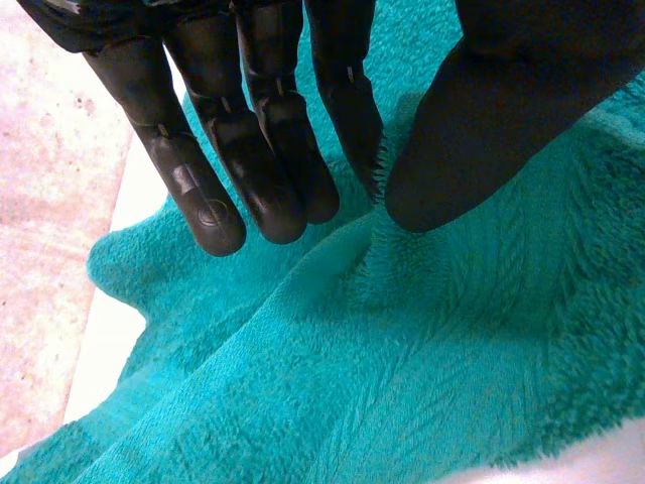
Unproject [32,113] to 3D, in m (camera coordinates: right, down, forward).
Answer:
(-0.376, -0.171, 0.507)

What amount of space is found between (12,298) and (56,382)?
0.359ft

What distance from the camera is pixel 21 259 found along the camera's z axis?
0.46 metres

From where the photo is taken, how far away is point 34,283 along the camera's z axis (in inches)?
18.39

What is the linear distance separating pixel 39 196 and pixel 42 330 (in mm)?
167

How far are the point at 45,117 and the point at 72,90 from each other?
2.31 inches

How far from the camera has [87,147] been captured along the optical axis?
0.55m

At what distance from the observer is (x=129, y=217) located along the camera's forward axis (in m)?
0.47

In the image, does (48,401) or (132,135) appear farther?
(132,135)

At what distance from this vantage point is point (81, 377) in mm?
448

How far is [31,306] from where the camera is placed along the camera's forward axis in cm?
46.1

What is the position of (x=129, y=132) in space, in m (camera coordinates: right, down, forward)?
(-0.293, -0.170, 0.593)

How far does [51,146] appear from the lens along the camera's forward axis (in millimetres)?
514

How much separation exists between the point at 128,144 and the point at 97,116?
2.13 inches

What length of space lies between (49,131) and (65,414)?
0.36 m

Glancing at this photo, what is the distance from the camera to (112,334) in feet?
1.30

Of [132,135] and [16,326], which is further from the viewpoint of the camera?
[132,135]

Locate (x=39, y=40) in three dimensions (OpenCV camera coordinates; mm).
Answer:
(-387, -279, 535)

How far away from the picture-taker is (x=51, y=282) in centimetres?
47.9

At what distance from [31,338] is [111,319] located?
0.12m
